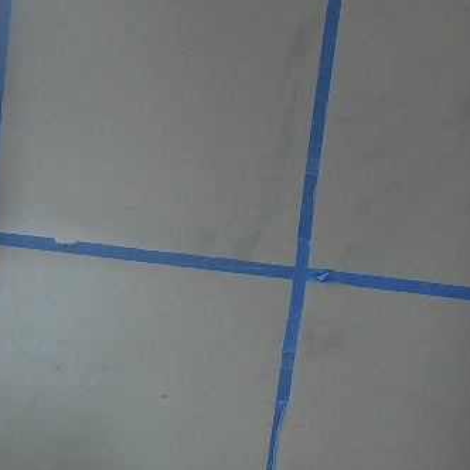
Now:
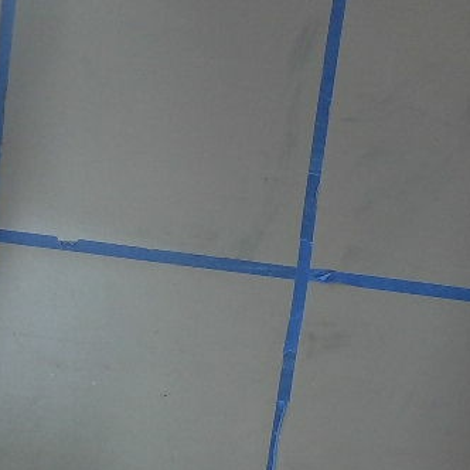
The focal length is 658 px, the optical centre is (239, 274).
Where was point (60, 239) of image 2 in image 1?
[58, 242]
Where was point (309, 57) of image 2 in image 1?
[305, 57]
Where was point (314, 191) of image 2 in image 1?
[312, 191]
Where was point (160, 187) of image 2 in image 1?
[157, 188]
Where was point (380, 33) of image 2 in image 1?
[375, 32]
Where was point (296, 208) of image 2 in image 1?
[294, 208]
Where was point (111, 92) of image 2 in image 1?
[107, 94]
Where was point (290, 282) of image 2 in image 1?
[289, 282]
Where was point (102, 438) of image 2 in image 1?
[102, 439]
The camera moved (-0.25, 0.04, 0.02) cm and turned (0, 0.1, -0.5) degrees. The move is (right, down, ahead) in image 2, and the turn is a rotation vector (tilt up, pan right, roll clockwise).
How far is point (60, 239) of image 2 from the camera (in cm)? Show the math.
Same point in image 1: (58, 242)
Lens distortion: small
Without the rotation = (58, 242) rotated by (0, -0.1, 0.5) degrees = (57, 240)
Parallax in x = 57 - 60 = -3 px, too small to triangulate
Depth ≈ 50.4 cm
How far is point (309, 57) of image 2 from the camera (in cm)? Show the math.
Same point in image 1: (305, 57)
Lens distortion: small
Without the rotation = (305, 57) rotated by (0, -0.1, 0.5) degrees = (306, 58)
Parallax in x = 306 - 309 = -3 px, too small to triangulate
Depth ≈ 48.7 cm
